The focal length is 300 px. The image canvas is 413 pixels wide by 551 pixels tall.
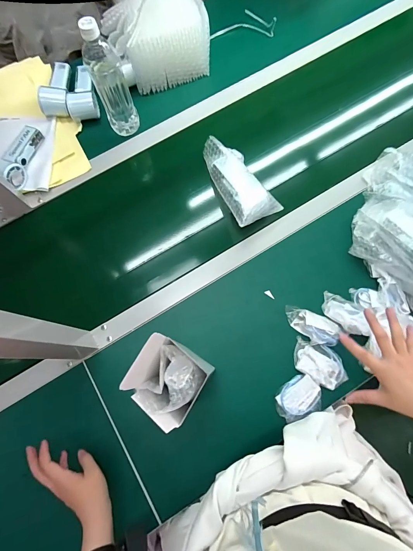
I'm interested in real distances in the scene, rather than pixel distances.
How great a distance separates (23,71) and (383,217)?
2.816ft

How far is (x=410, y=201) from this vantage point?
0.53 m

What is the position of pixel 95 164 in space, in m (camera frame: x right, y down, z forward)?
(-0.248, -0.249, 0.665)

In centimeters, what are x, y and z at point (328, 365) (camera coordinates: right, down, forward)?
(21.6, 15.9, 52.5)

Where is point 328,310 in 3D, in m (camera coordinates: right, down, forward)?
(0.225, 0.065, 0.546)

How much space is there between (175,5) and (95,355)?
0.72 metres

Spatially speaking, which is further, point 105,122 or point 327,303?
point 105,122

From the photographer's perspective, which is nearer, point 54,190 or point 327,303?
point 327,303

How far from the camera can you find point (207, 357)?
0.59 meters

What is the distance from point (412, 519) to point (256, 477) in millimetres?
172

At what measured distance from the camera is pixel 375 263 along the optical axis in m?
0.56

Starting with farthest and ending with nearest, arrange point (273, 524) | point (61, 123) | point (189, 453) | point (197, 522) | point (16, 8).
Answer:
point (16, 8) → point (61, 123) → point (189, 453) → point (197, 522) → point (273, 524)

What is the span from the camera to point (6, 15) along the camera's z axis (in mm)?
1155

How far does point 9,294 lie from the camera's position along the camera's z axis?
0.80m

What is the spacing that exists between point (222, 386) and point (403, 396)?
11.62 inches

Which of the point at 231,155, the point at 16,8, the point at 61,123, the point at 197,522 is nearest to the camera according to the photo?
the point at 197,522

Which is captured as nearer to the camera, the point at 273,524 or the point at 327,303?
the point at 273,524

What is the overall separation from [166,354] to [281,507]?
22.0cm

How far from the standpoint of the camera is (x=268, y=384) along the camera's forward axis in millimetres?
551

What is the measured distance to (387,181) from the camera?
0.56 metres

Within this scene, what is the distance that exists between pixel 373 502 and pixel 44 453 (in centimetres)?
44.1

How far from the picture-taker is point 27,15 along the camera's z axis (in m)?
1.12

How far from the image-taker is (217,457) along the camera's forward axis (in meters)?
0.52
